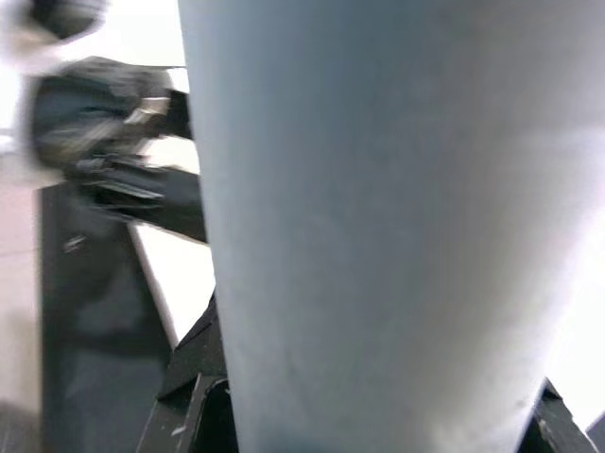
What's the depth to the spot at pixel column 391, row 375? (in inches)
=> 2.0 in
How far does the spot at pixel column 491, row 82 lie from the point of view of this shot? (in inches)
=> 1.4 in
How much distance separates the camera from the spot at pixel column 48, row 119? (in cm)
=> 12.9 cm
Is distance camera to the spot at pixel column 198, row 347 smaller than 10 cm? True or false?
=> true
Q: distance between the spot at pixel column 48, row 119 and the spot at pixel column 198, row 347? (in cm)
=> 10.8 cm
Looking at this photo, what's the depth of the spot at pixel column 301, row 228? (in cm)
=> 4.5 cm
